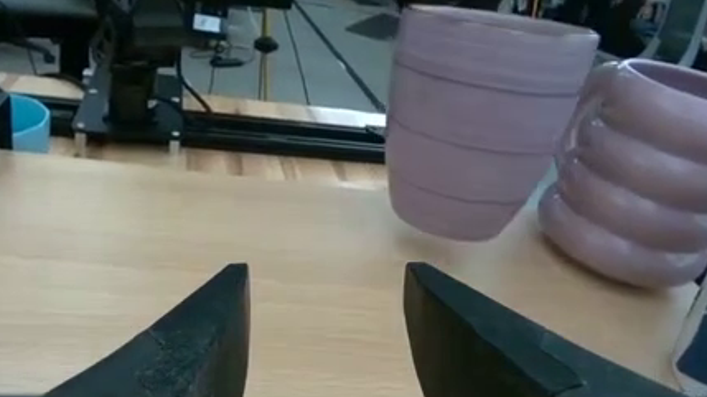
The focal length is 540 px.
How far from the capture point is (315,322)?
23.7cm

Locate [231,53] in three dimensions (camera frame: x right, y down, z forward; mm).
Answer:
(-755, -893, 3206)

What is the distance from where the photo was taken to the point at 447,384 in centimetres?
8.9

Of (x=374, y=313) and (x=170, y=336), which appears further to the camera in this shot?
(x=374, y=313)

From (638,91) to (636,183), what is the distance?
0.046 meters

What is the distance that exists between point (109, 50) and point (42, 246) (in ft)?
1.367

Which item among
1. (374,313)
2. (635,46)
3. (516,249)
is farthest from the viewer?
(635,46)

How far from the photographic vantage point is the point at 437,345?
3.60 inches

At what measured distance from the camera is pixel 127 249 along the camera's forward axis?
0.243m

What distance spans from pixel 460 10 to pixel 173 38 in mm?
393

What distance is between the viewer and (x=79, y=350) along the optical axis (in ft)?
0.618

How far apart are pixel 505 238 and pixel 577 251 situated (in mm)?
49

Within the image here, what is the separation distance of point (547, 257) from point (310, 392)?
0.199 meters

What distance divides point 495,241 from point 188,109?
0.500 meters

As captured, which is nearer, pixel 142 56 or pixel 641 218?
pixel 641 218

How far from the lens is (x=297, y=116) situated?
0.812 meters

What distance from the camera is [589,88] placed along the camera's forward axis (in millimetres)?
305

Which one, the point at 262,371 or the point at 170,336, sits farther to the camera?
the point at 262,371

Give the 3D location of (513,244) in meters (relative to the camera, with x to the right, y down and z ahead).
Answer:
(0.098, 0.029, 0.349)

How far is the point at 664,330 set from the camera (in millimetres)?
310

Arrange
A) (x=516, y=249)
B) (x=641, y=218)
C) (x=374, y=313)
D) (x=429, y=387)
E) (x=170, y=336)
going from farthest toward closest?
(x=516, y=249), (x=641, y=218), (x=374, y=313), (x=429, y=387), (x=170, y=336)

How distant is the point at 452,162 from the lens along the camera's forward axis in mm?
263

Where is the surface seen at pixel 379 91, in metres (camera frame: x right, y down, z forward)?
(0.152, -0.671, 3.387)
